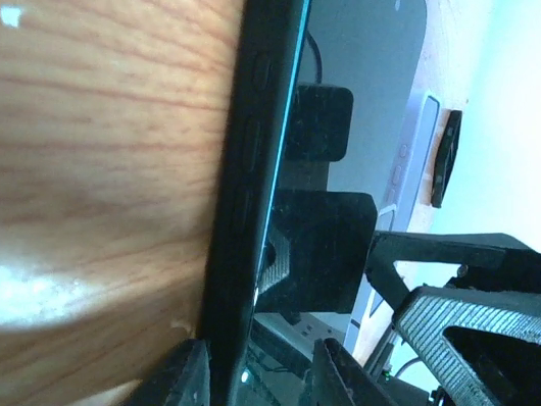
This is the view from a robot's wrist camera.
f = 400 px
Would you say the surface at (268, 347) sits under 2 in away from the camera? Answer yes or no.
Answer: no
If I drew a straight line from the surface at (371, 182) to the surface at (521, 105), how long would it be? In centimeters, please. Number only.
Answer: 66.6
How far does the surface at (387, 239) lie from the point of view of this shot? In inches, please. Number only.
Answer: 6.3
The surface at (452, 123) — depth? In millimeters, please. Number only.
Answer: 483
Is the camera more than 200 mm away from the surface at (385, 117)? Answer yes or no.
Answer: no
